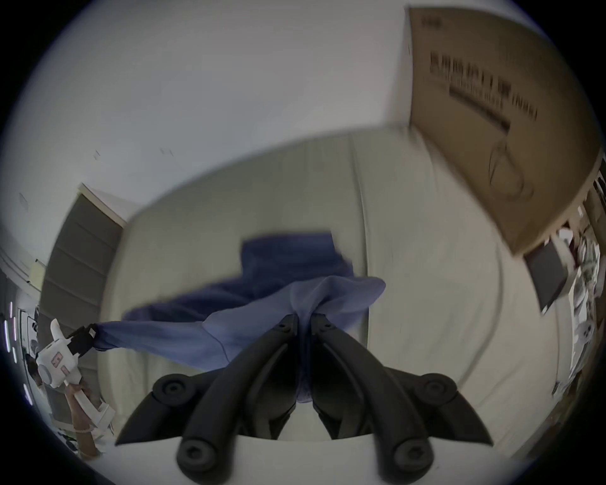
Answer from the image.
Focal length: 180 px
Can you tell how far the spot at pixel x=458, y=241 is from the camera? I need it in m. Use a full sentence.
The spot at pixel x=458, y=241 has a depth from the camera of 0.261 m.
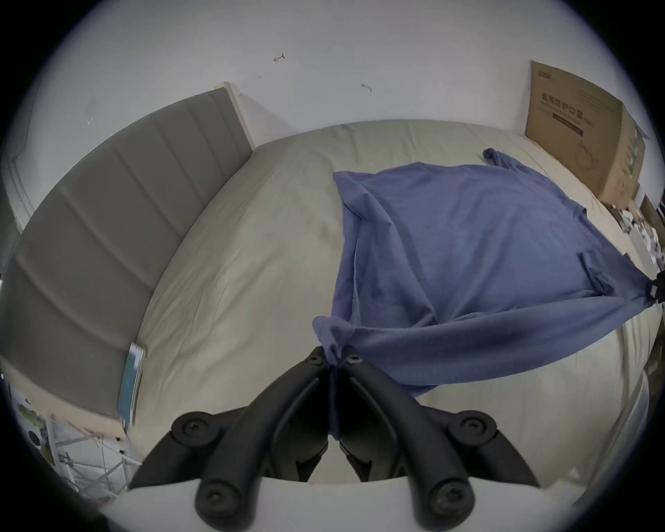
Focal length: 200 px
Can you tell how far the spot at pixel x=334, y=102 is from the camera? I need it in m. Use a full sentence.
The spot at pixel x=334, y=102 has a depth from the camera of 0.668 m.
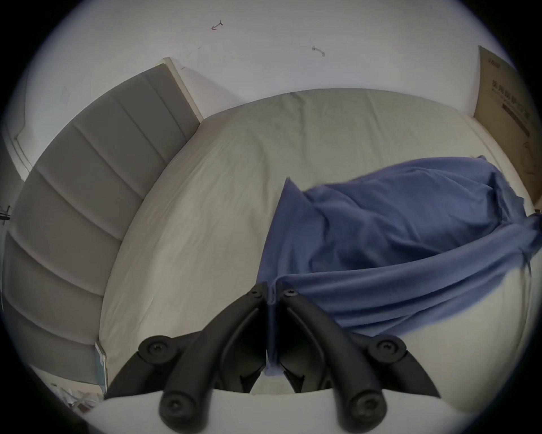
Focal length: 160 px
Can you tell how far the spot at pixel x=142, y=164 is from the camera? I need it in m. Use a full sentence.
The spot at pixel x=142, y=164 has a depth from the camera of 0.375 m.
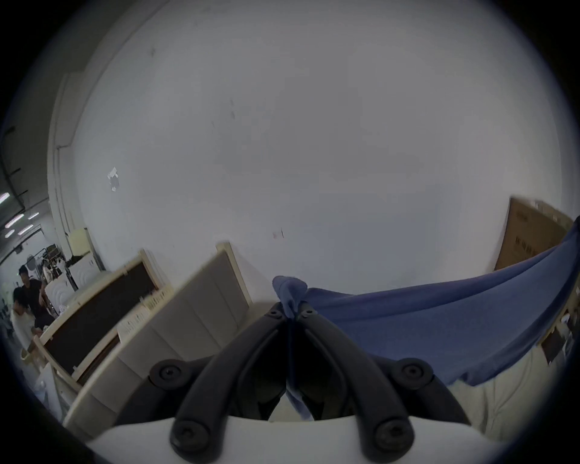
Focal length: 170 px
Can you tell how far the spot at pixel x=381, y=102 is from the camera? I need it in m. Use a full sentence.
The spot at pixel x=381, y=102 has a depth from the camera of 0.440 m.
